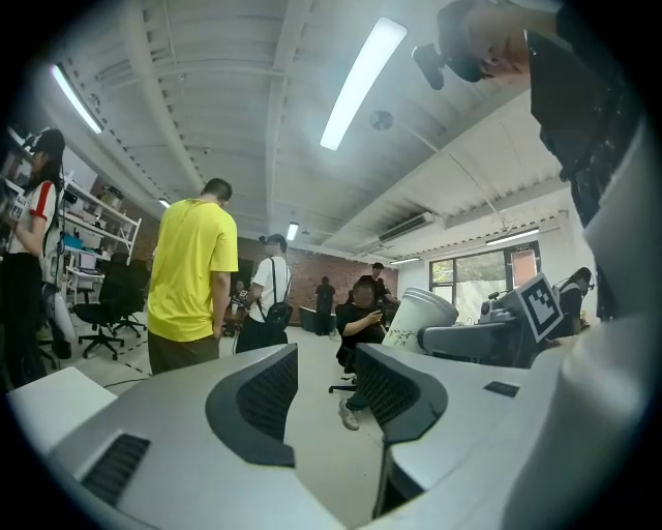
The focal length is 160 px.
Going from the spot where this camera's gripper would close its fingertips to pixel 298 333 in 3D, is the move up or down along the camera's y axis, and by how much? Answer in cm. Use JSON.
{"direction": "down", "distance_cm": 170.6}

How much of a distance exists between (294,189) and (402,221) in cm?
240.8

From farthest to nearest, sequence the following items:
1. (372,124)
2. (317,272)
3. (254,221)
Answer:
(317,272) > (254,221) > (372,124)

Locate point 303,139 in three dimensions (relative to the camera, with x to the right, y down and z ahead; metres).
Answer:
(-0.317, -1.598, 1.614)

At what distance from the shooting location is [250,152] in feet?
5.95

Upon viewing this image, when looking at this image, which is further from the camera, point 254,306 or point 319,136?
point 319,136

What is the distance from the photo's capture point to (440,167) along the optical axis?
65.75 inches

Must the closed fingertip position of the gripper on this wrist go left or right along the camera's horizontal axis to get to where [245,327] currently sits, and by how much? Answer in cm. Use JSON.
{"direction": "left", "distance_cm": 77.1}

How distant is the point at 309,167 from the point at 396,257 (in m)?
4.71

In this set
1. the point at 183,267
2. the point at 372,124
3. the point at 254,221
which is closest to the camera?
the point at 183,267

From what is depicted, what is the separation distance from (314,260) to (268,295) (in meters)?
3.76

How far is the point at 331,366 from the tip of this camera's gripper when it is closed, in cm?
264.8

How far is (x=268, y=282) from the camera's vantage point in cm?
133.4

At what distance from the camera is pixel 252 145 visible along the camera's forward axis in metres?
1.69

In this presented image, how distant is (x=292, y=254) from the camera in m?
4.83

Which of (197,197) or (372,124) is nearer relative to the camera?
(372,124)

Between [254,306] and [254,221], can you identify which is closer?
[254,306]

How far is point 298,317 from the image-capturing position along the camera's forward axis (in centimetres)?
461.8

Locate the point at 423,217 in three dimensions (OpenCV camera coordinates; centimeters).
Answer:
(176.3, -92.1, 258.2)

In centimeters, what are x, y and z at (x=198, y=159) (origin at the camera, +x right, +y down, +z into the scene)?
(-215.7, -177.0, 181.0)

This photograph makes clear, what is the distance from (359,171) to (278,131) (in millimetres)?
1230

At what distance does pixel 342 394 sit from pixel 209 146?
3.78 meters

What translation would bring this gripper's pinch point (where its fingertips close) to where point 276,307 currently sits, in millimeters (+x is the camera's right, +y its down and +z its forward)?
(-478, 314, 1229)

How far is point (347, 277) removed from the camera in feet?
17.58

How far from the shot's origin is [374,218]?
3.34m

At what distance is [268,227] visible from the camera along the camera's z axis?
4.21m

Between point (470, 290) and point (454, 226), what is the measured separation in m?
2.67
